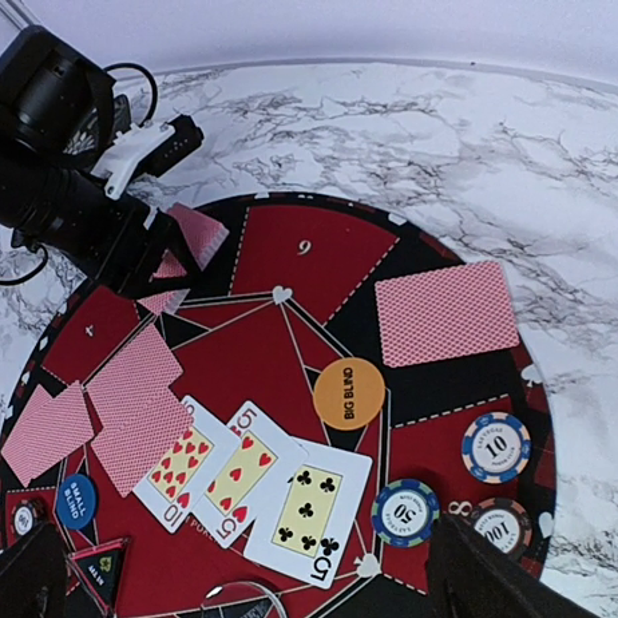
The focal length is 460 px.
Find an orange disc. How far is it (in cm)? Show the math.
Location: (349, 392)
Opposite edges: (349, 357), (349, 431)
Span in the image = 431 - 357 = 74 px
Real span ≈ 4.9 cm
Distance from the camera = focal length * real span / span in the image = 460 * 4.9 / 74 = 30.5 cm
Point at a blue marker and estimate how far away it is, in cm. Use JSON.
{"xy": [75, 500], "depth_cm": 35.2}
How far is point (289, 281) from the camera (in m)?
0.354
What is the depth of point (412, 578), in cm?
22.8
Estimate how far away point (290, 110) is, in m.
0.443
